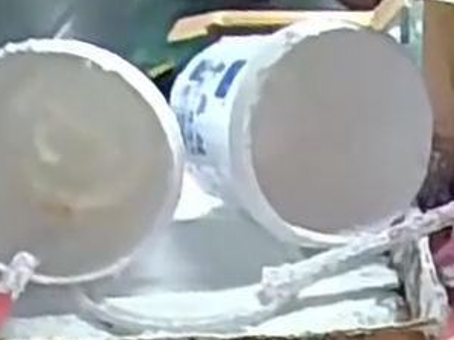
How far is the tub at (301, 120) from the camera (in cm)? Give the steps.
Edges: (172, 110), (432, 110)
Actual span ≈ 15.6 cm
Apparent span = 432 − 172 = 260 px
Focal length ≈ 1010 px
Depth = focal length × actual span ÷ apparent span = 1010 × 15.6 ÷ 260 = 60.6 cm
